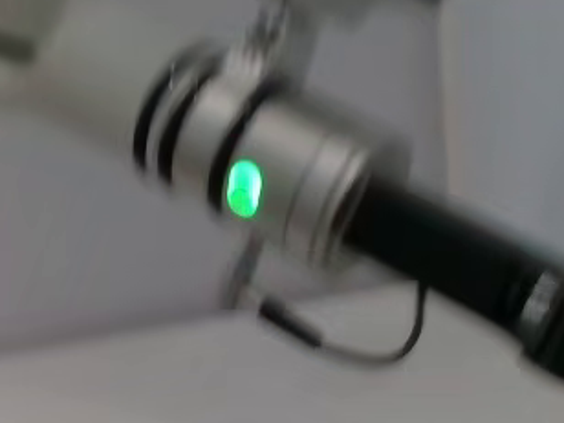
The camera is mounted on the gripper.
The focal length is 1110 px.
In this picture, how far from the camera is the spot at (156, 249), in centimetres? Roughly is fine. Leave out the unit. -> 80
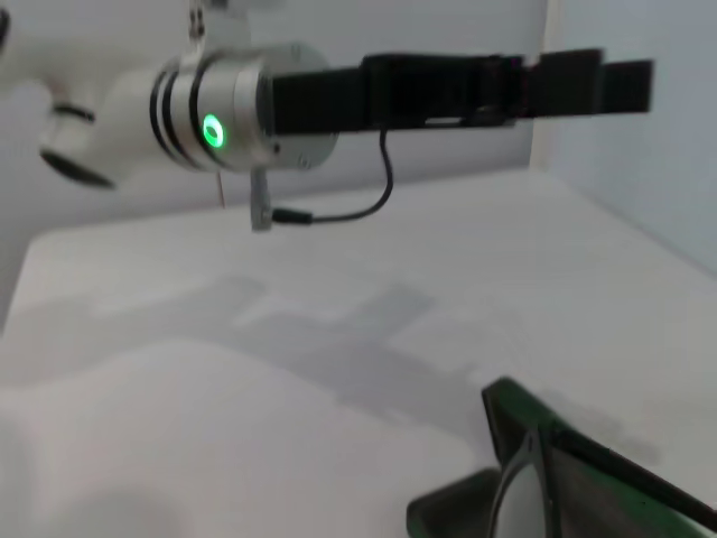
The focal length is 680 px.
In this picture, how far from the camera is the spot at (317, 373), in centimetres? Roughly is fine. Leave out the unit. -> 49
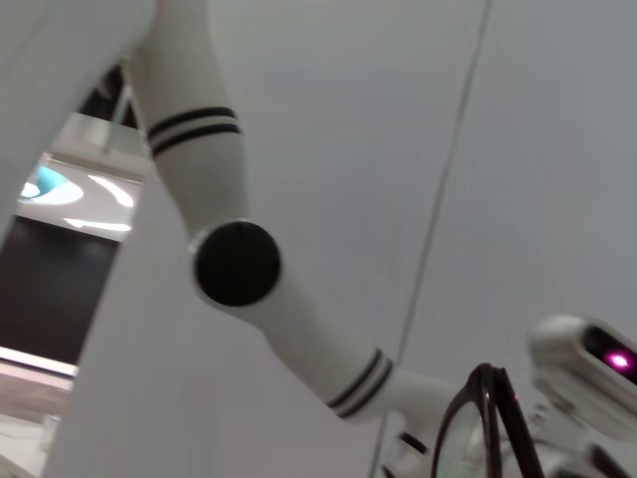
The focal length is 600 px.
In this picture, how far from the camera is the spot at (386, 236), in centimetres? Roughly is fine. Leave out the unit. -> 77
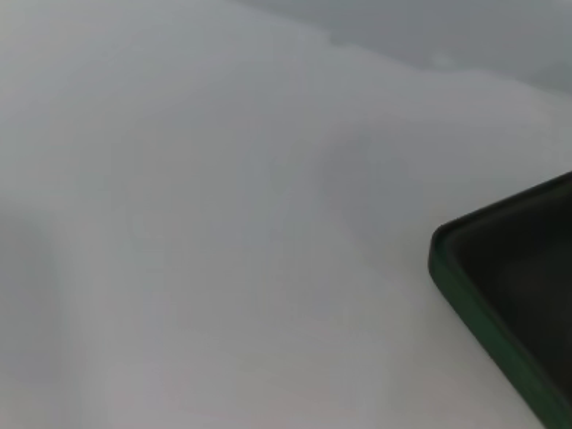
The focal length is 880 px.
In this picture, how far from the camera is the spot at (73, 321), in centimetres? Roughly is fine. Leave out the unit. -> 28
